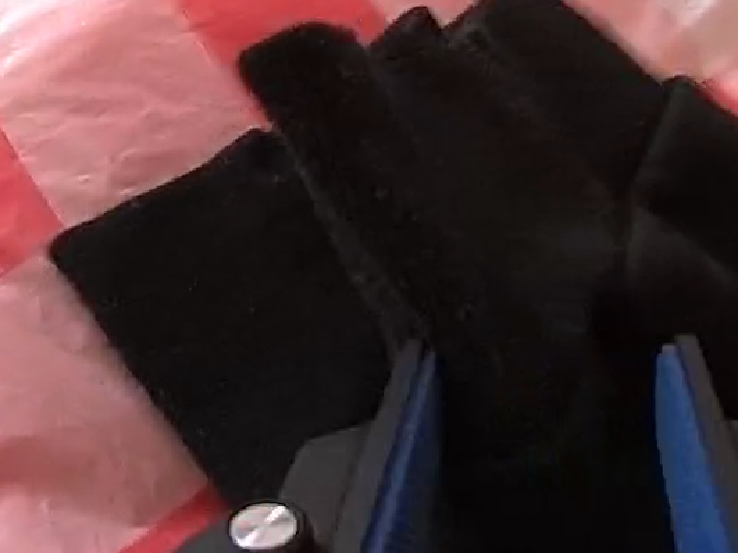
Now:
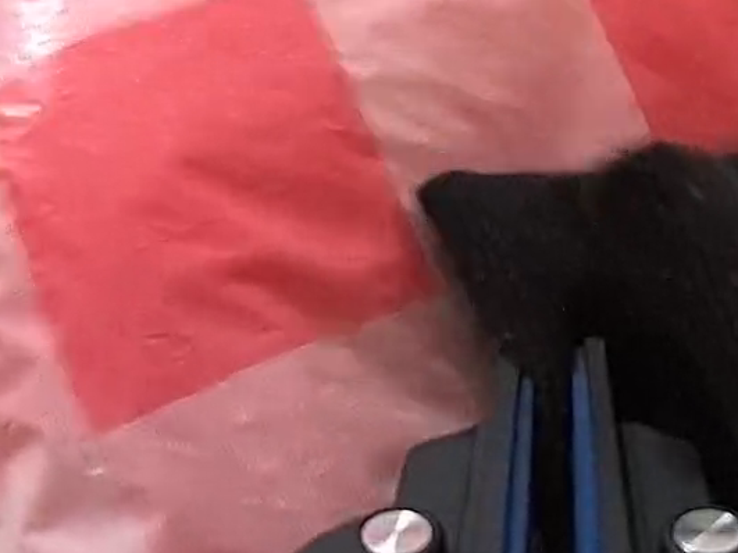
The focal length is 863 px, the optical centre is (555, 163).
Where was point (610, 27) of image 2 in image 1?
[206, 25]
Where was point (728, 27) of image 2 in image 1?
out of view
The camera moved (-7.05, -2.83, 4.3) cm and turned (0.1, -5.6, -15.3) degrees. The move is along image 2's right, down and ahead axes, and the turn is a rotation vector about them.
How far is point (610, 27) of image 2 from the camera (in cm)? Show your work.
In image 1: (206, 25)
Lens distortion: too large to triangulate
Depth by eye ≈ 17.9 cm
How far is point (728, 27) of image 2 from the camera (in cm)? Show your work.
In image 1: out of view, so can't triangulate
Depth by eye ≈ 20.3 cm
